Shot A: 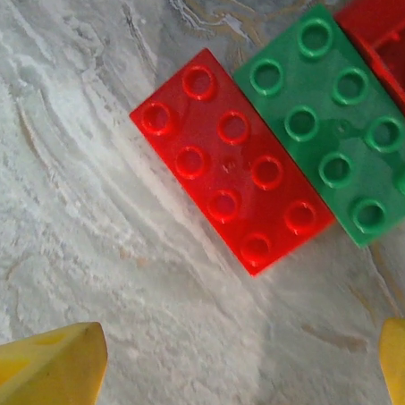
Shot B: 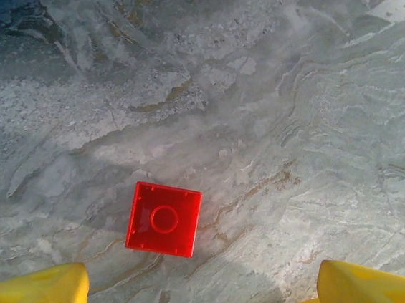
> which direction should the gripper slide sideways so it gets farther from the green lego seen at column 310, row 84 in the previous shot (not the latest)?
Left.
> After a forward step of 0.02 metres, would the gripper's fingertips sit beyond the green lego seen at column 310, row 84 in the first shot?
Nope.
